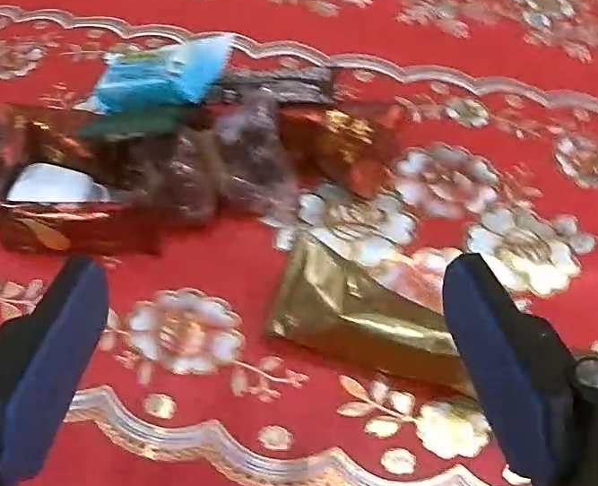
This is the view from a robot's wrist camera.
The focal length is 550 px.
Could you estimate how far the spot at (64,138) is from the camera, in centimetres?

about 27.1 centimetres

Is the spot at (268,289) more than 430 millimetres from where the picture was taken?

no

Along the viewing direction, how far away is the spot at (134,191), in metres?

about 0.283 metres

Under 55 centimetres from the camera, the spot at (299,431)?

yes

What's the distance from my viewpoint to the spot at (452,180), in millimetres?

about 303 millimetres

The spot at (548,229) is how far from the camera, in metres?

about 0.282 metres

